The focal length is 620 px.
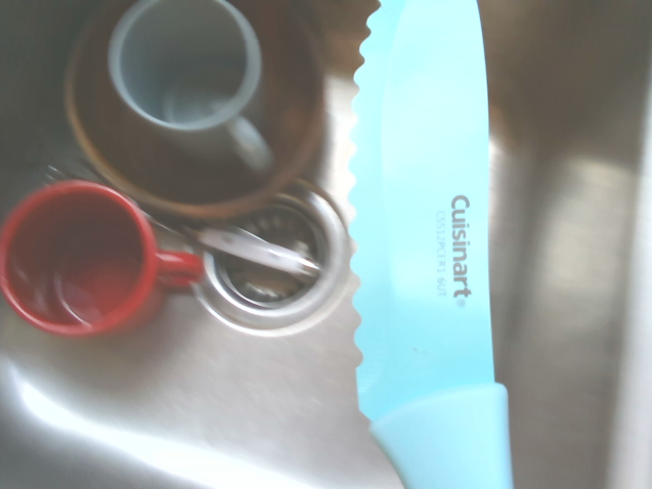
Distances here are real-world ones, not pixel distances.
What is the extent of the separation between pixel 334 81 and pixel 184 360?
23.5cm

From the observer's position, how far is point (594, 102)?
1.279 ft

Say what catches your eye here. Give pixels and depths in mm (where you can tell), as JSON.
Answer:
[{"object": "drain", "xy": [257, 279], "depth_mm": 464}, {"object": "brown bowl", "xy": [199, 164], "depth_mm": 447}, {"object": "knife", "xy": [425, 233]}]

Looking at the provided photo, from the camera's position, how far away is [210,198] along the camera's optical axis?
0.439 metres

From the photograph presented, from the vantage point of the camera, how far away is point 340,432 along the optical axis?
42.4 cm

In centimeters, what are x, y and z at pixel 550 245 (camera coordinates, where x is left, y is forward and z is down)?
(-14.1, 39.2, 0.0)

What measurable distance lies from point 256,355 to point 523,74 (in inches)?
10.73

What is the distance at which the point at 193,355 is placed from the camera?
43.9 cm

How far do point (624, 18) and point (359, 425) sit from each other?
0.984ft

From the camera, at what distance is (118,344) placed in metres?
0.442

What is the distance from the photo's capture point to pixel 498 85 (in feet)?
1.489

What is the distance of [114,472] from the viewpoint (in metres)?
0.424

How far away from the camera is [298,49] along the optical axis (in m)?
0.437

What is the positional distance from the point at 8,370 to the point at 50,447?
62mm

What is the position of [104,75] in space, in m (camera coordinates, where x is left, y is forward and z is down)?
(0.155, 0.439, -0.119)

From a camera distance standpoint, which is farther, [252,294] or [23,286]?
[252,294]
